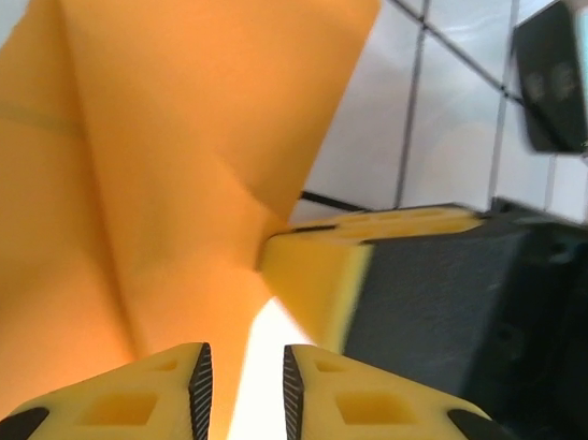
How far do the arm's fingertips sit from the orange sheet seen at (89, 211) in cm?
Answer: 5.9
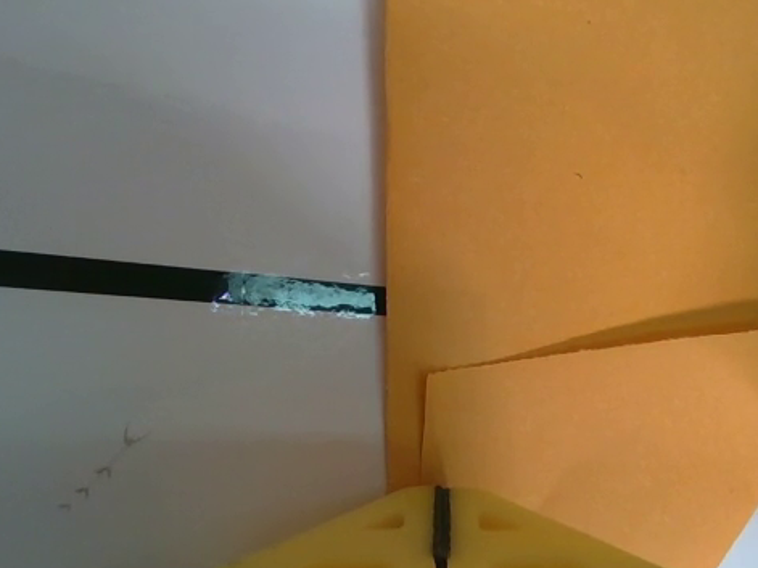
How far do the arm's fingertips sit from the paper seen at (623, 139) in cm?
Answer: 6.6
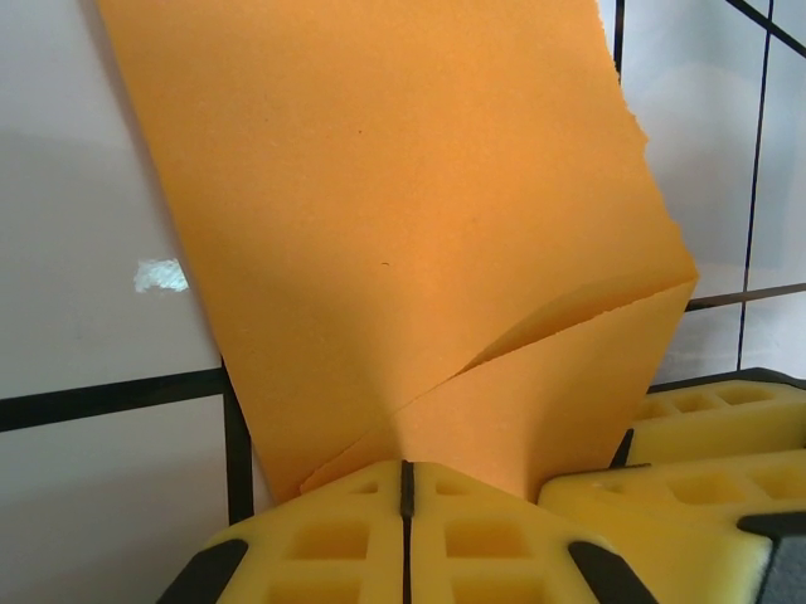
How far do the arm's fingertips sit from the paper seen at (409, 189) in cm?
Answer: 5.5
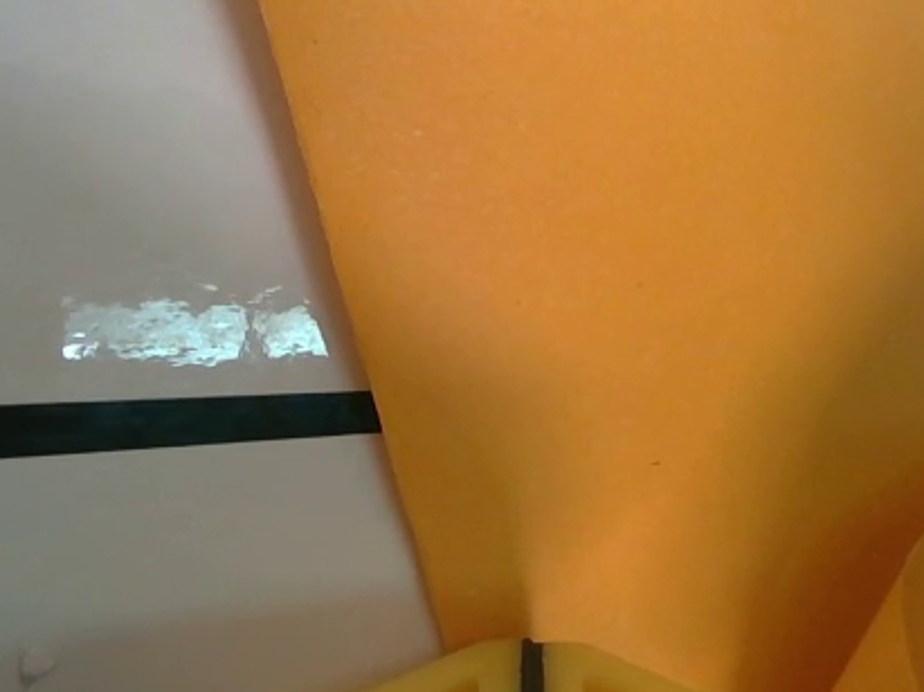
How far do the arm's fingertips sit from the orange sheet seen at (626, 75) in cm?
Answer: 6.4
